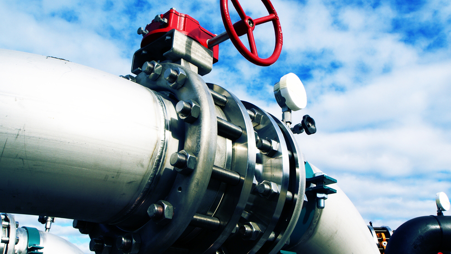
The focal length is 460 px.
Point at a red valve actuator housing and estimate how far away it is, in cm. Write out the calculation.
Location: (180, 26)
Edges: (147, 24), (216, 36)
Size in pixels = sqrt((216 - 147)^2 + (36 - 24)^2) = 70 px
True size: about 17.2 cm
Depth = focal length * true size / size in pixels = 460 * 17.2 / 70 = 113.0 cm
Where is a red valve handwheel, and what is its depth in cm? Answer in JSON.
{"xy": [249, 21], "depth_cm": 117.7}
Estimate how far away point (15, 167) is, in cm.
74.9
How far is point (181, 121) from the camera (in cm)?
92.8
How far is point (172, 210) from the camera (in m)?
0.851
